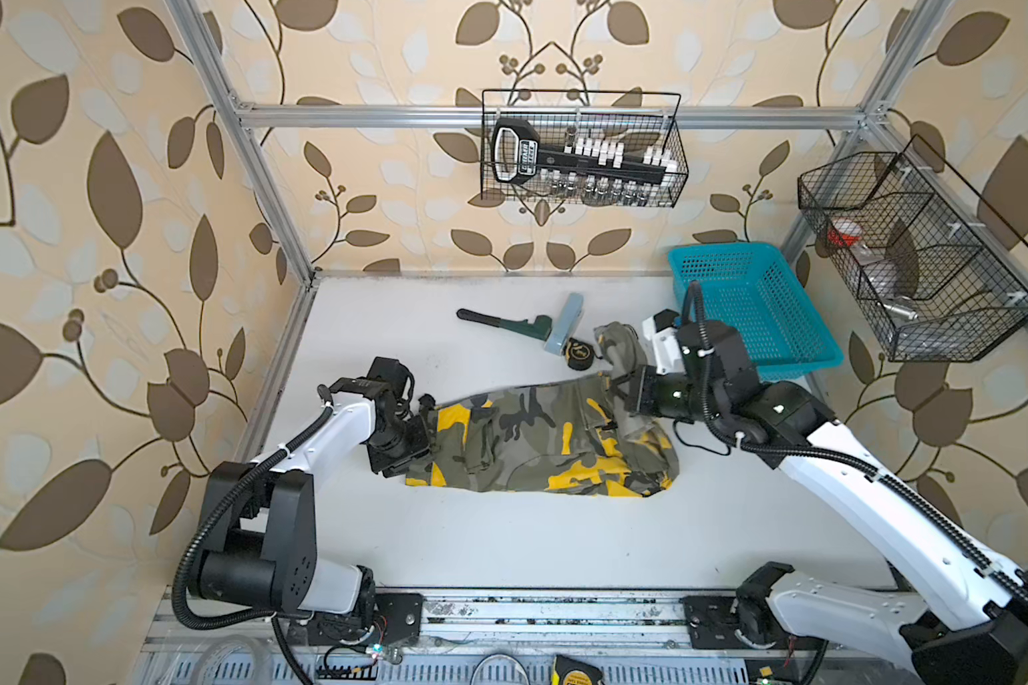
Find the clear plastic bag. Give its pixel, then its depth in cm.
(880, 278), 81.5 cm
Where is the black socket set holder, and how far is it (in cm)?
(518, 155), 86.6 cm
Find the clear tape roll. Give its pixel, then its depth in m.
(230, 677), 0.714 m
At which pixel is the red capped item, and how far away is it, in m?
(845, 232), 0.822 m
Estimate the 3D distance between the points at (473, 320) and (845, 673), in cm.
87.4
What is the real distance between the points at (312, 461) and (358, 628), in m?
0.34
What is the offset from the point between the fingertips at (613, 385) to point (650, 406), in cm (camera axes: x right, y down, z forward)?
2.9, 1.5, -9.8
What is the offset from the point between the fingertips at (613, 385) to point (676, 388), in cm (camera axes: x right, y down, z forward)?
5.3, -1.2, -12.7
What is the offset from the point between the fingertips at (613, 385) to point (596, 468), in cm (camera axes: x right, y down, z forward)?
-0.3, 16.3, 12.8
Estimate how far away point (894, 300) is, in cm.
75.3
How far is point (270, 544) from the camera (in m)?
0.44
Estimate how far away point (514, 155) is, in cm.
86.8
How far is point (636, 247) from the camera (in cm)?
120.4
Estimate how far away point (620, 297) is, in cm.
119.1
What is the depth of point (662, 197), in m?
0.89
